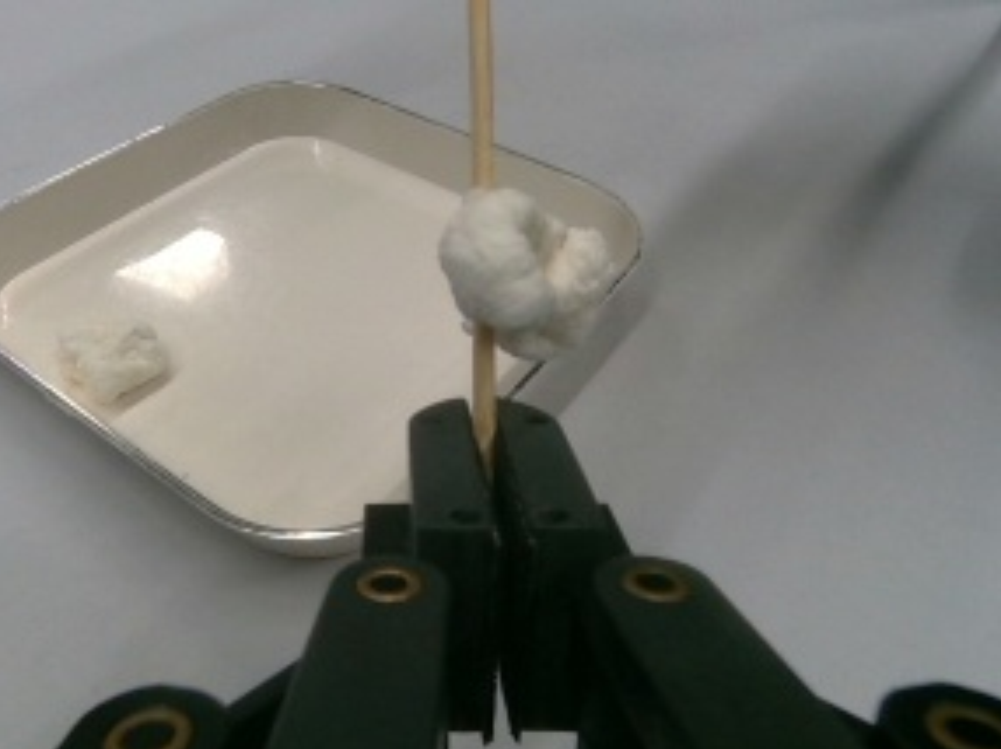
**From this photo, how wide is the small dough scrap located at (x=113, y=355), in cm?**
For the small dough scrap located at (x=113, y=355), the width is 2.5 cm.

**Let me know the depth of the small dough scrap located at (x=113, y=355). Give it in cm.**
From where the picture was taken, the small dough scrap located at (x=113, y=355) is about 17.8 cm away.

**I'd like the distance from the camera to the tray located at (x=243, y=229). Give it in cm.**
The camera is separated from the tray located at (x=243, y=229) by 23.2 cm.

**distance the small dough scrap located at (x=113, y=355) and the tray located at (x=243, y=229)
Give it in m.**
The estimated distance from the tray located at (x=243, y=229) to the small dough scrap located at (x=113, y=355) is 0.072 m.

